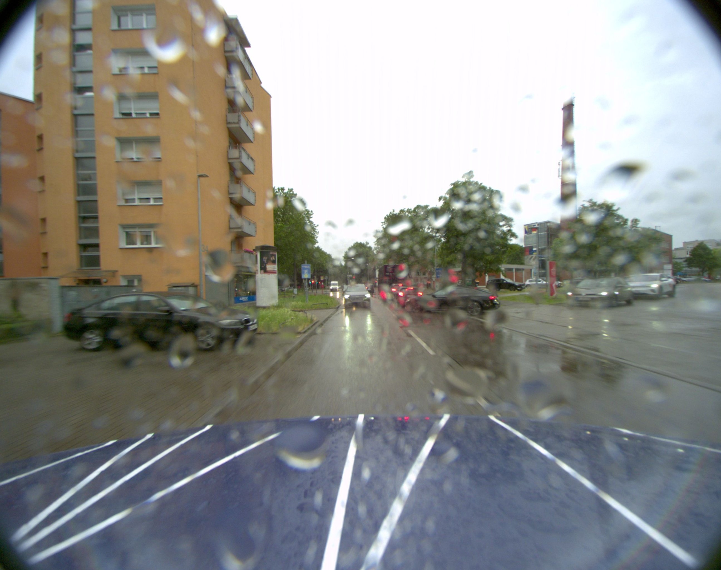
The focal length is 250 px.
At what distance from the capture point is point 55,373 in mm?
5041

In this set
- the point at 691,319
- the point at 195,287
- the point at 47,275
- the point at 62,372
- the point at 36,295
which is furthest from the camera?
the point at 47,275

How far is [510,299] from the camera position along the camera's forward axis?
1951 cm

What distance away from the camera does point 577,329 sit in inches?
328

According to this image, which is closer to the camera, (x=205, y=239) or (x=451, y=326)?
(x=451, y=326)

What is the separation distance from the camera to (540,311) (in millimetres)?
13018

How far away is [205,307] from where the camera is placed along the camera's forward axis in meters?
7.49

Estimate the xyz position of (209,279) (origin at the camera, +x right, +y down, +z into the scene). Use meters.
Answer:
(-10.47, -0.55, 17.33)

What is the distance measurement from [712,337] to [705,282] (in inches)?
3026

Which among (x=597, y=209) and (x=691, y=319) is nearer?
(x=691, y=319)

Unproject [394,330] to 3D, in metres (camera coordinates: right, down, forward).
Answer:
(1.18, 1.56, 9.19)

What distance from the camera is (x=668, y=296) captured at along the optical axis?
53.1 ft

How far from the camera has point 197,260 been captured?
53.1 feet

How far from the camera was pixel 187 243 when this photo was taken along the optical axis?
16.2 m

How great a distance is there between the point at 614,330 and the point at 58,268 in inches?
1147

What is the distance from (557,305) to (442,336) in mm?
11390

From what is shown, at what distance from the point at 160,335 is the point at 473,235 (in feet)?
51.4

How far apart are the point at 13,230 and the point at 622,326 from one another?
1287 inches

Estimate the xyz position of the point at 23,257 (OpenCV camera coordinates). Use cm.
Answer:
(-2237, -201, 1673)

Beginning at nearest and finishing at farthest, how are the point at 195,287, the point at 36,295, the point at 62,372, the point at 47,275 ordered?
the point at 62,372
the point at 36,295
the point at 195,287
the point at 47,275

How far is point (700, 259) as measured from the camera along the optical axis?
200 feet

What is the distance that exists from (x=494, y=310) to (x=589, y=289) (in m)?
4.88

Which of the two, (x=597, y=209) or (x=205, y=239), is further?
(x=597, y=209)
